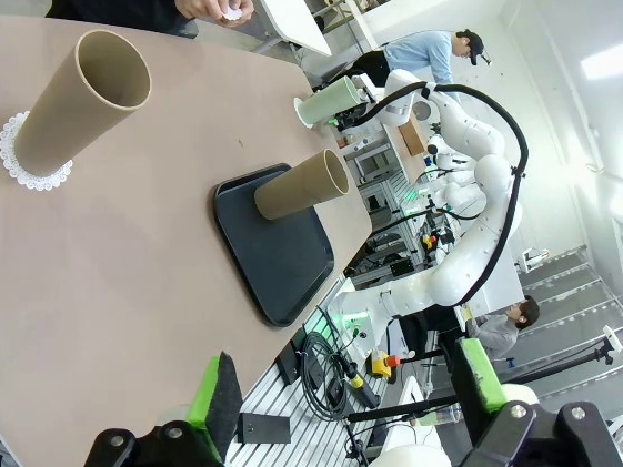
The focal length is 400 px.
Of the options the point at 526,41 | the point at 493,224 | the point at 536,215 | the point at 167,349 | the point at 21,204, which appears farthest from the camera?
the point at 536,215

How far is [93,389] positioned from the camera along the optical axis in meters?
0.343

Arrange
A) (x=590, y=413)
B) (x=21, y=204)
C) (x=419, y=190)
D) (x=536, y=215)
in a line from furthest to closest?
(x=536, y=215), (x=419, y=190), (x=21, y=204), (x=590, y=413)

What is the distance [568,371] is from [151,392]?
400.6 cm

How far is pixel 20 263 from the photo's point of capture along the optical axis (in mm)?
317

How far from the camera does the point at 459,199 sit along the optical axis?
259.4cm

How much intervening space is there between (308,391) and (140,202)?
1.974 feet

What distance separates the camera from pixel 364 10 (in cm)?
402.9

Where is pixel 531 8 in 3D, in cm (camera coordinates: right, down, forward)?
(245.2, -253.7, 353.4)

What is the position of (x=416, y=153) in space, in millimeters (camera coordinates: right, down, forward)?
(750, -571, 2763)

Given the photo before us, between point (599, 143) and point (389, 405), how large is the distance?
373.9cm

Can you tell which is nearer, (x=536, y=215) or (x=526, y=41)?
(x=526, y=41)

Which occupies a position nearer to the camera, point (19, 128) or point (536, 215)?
point (19, 128)

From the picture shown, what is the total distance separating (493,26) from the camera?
161.95 inches

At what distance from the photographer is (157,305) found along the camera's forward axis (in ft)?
1.506

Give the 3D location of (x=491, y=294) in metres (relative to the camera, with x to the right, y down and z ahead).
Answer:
(1.125, 0.383, 2.328)

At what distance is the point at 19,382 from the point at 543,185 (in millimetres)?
5323

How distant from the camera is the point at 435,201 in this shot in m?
2.606

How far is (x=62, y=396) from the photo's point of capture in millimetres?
310

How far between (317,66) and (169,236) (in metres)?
3.652

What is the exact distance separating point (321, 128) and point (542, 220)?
451.4cm

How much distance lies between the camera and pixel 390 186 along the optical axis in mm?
2642

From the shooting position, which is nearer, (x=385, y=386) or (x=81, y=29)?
(x=81, y=29)
